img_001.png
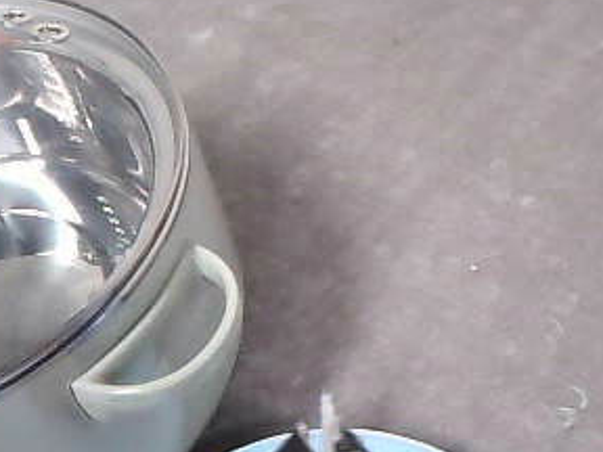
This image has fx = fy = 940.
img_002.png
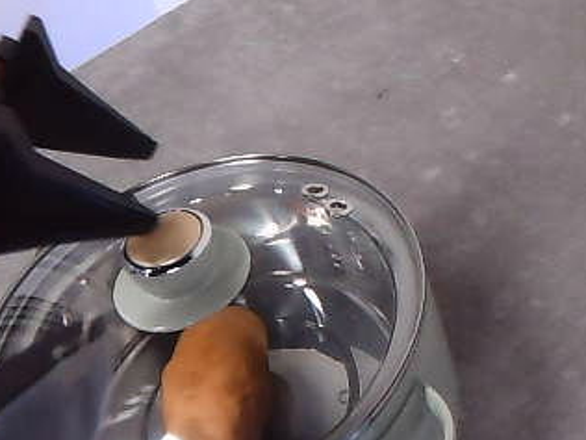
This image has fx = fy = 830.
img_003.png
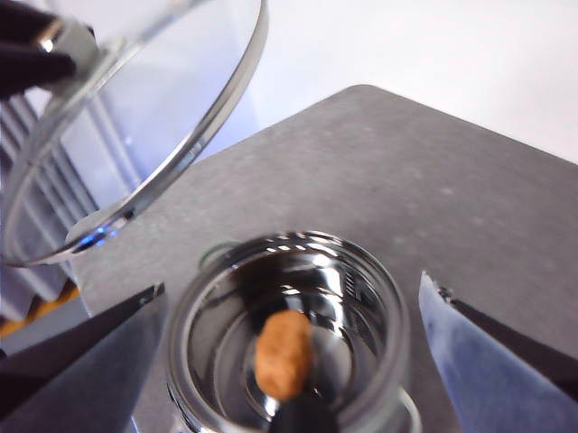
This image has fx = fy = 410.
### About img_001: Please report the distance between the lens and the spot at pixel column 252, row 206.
53.0 centimetres.

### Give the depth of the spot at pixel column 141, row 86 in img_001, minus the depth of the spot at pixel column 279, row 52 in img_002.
-47.9 centimetres.

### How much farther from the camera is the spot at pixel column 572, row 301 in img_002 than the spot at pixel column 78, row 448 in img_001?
22.0 centimetres.

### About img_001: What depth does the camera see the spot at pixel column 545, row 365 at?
44.4 centimetres.

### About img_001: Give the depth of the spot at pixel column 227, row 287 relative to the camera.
33.3 centimetres.

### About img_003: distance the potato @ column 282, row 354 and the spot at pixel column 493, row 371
33.8 centimetres.

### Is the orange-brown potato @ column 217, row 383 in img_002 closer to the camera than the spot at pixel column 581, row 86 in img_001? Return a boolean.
True

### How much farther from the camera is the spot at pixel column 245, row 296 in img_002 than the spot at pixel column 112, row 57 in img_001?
14.1 centimetres.

